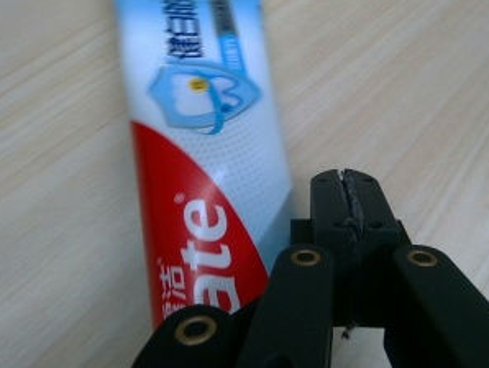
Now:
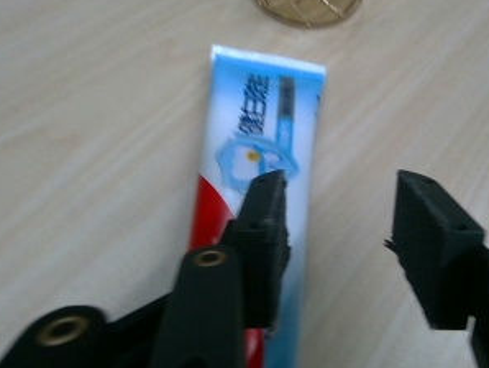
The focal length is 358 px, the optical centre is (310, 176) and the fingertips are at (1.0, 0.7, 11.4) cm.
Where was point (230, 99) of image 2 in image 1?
[148, 21]
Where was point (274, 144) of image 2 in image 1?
[222, 66]
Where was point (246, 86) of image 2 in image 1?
[165, 3]
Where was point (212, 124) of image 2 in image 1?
[131, 55]
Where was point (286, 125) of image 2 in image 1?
[231, 43]
